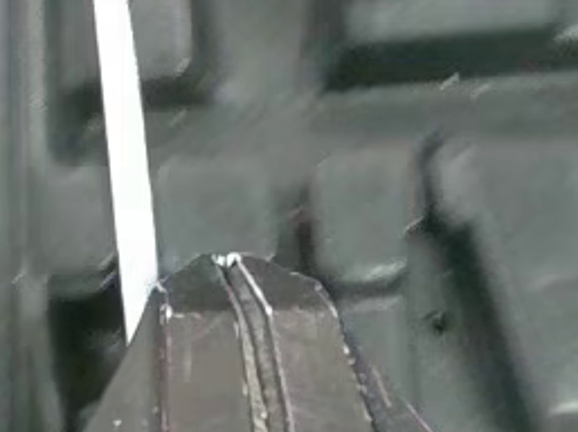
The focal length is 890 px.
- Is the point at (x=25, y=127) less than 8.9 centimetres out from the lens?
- no
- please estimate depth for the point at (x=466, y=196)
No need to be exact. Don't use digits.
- thirteen centimetres
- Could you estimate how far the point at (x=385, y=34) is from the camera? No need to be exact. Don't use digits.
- fifteen centimetres
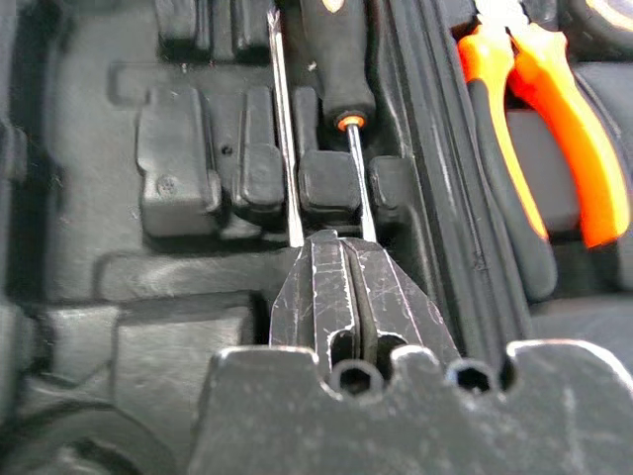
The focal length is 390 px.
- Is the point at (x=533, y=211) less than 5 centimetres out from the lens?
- no
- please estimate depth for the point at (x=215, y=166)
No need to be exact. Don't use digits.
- thirteen centimetres
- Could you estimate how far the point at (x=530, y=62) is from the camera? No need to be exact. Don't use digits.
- fifteen centimetres
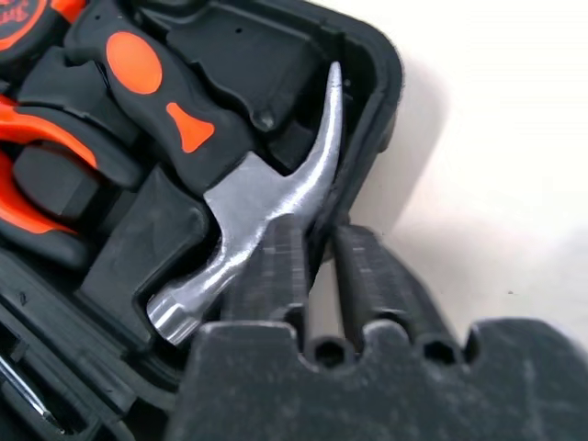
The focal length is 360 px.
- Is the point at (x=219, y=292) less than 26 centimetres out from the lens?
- yes
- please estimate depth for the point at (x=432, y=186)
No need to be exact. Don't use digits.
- twelve centimetres
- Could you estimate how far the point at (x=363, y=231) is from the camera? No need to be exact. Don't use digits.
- ten centimetres
